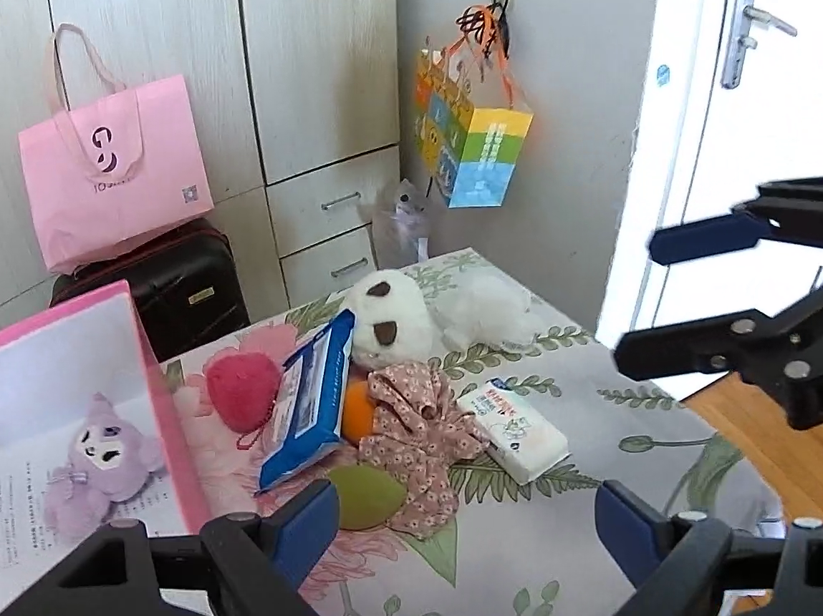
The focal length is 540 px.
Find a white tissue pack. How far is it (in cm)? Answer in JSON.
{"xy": [515, 431], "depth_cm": 36.1}
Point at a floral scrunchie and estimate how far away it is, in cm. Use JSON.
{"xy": [422, 435], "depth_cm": 33.5}
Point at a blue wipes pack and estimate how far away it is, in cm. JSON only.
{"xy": [309, 398], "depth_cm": 34.4}
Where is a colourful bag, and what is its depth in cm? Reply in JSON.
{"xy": [472, 137], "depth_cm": 77.7}
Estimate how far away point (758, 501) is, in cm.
34.8
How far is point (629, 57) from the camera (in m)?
0.607
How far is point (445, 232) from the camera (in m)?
1.187
